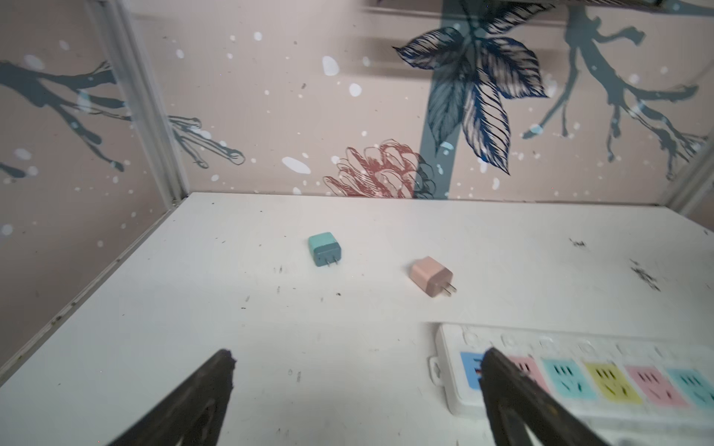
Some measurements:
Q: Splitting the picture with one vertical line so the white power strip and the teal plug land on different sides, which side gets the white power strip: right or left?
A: right
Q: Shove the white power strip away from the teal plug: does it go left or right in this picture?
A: right
